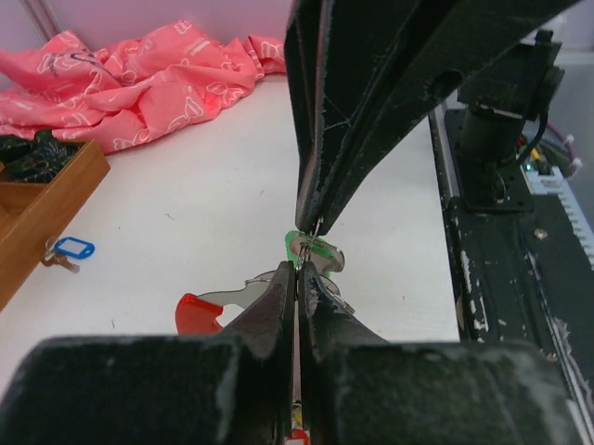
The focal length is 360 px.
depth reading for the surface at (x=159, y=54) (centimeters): 55.6
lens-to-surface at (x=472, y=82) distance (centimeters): 35.2
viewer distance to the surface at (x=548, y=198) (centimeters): 38.5
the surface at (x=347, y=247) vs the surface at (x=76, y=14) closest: surface at (x=347, y=247)
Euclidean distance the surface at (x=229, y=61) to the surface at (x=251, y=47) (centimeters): 4.5
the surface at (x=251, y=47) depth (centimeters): 60.2
